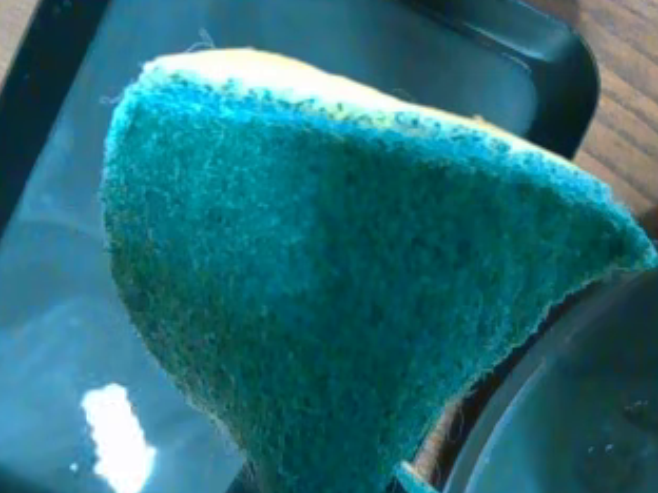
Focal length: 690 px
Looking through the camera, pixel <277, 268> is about 66 millimetres away.
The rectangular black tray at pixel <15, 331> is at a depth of 276 millimetres.
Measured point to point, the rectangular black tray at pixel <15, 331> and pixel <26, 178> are 63 millimetres apart.
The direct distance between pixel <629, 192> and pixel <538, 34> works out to 82 millimetres.
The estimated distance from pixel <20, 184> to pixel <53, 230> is 22 millimetres.
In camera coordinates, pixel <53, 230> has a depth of 274 millimetres.
